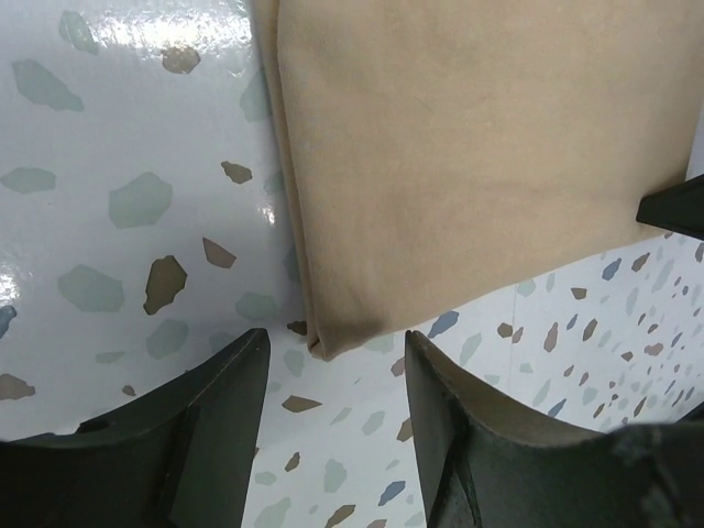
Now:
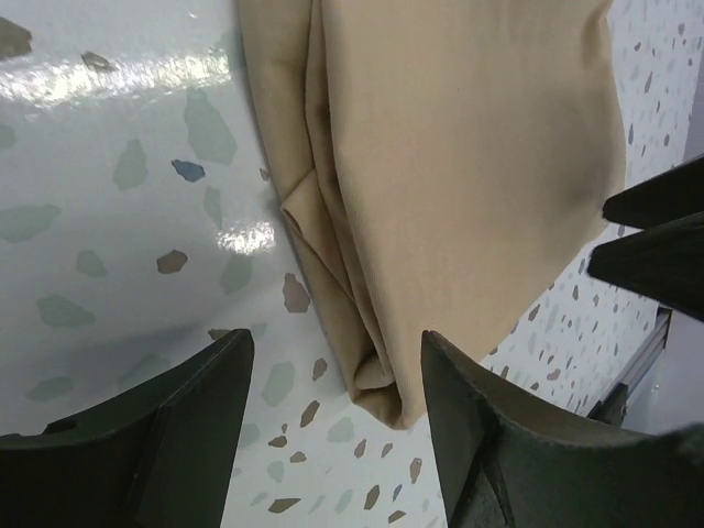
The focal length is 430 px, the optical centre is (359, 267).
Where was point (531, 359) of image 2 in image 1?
[628, 320]
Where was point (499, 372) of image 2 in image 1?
[582, 326]
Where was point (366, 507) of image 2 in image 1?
[400, 438]
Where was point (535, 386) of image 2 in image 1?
[627, 356]
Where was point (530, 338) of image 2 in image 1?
[631, 294]
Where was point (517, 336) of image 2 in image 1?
[613, 285]
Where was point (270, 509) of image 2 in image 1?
[286, 406]
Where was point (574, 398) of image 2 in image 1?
[676, 386]
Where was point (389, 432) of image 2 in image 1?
hidden
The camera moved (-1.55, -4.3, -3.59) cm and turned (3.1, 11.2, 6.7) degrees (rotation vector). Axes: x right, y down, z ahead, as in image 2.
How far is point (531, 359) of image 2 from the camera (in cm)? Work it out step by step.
Same point in image 1: (628, 320)
Lens distortion: small
Without the rotation = (628, 320) rotated by (-3.1, -11.2, -6.7) degrees = (529, 313)
Shift in y = 313 − 359 = -46 px
Pixels from centre = 313 − 267 = 46 px
Depth = (focal length × move down − pixels from centre × move ahead) / shift = (430 × (-4.3) − 46 × (-3.59)) / (-46) = (-1849 − (-165.14)) / (-46) = -1683.86 / (-46) = 36.6 cm
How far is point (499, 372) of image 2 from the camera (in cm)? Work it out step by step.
Same point in image 1: (582, 326)
Lens distortion: small
Without the rotation = (582, 326) rotated by (-3.1, -11.2, -6.7) degrees = (491, 324)
Shift in y = 324 − 372 = -48 px
Pixels from centre = 324 − 267 = 57 px
Depth = (focal length × move down − pixels from centre × move ahead) / shift = (430 × (-4.3) − 57 × (-3.59)) / (-48) = (-1849 − (-204.63)) / (-48) = -1644.37 / (-48) = 34.3 cm
